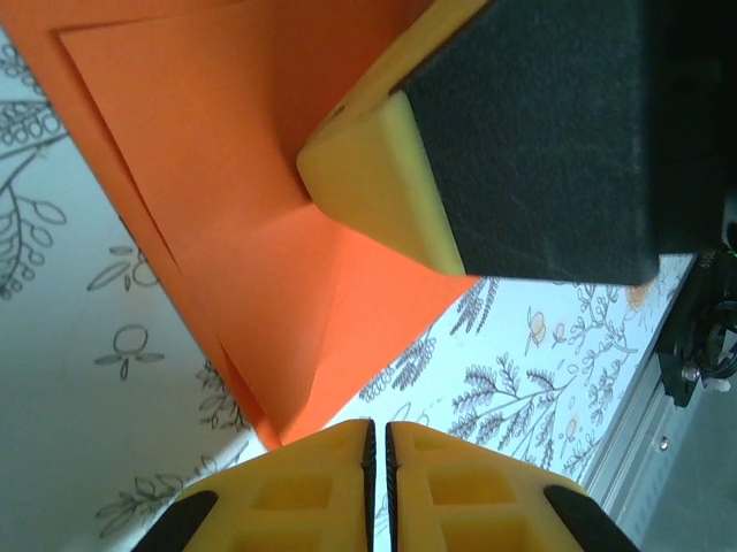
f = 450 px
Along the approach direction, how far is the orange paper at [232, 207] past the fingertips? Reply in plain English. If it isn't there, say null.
Something like 2.0 centimetres.
